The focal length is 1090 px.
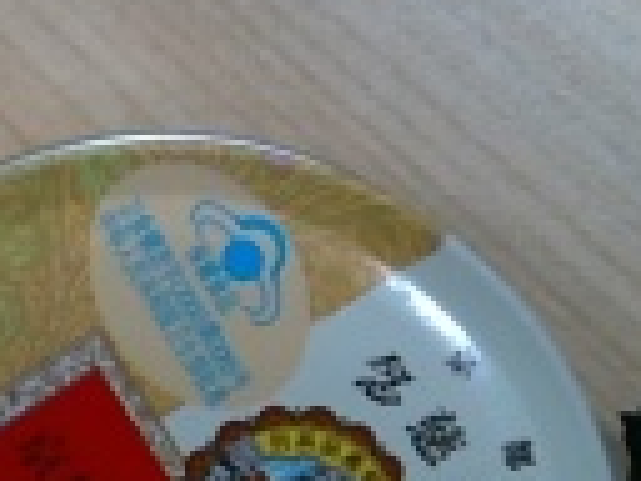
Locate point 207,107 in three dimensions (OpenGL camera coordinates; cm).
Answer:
(-1.1, 1.2, -10.2)

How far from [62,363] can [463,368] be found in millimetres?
28

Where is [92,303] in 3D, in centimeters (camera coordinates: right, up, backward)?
(-1.7, -0.4, -7.9)

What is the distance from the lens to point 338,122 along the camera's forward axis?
0.10m

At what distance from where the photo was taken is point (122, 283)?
0.08m

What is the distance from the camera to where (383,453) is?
80 mm

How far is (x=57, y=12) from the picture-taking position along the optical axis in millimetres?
99

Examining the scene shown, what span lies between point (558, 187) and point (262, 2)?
3.2 centimetres

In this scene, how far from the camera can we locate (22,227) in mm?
78

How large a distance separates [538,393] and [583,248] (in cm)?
3.9

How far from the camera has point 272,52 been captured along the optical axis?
0.337ft

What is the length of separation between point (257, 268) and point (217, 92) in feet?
0.11

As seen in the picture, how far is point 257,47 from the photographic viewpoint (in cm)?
10.2

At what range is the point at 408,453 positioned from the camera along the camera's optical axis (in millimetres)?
79

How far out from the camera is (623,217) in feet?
0.36

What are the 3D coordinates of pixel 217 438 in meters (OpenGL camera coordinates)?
(-0.008, -0.015, -0.080)
